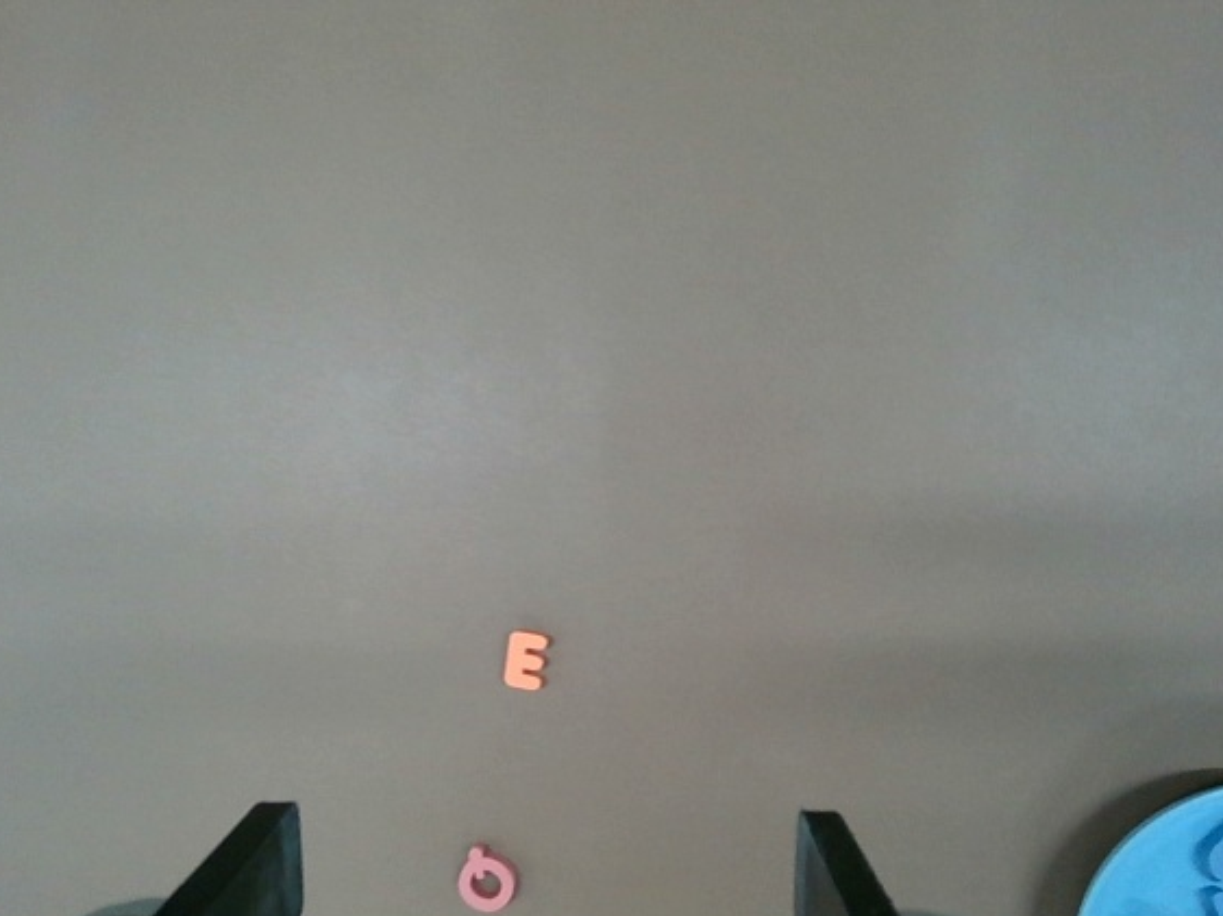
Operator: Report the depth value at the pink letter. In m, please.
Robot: Roughly 0.491 m from the viewpoint.
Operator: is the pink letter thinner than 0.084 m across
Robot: yes
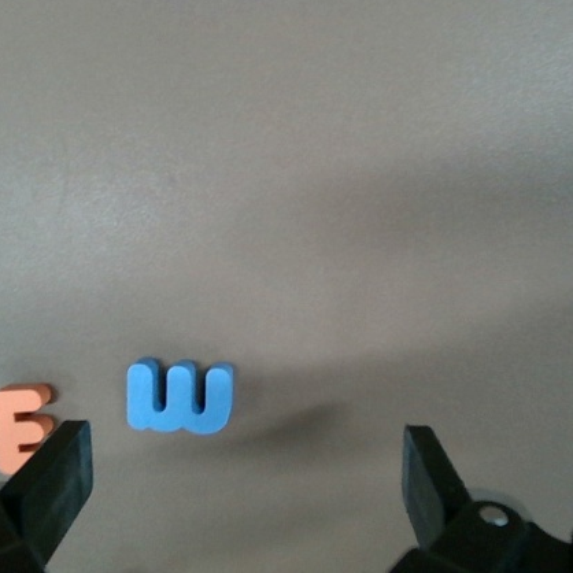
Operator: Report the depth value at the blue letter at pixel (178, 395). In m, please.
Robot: Roughly 0.186 m from the viewpoint.
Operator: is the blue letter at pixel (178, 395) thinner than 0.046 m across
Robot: yes
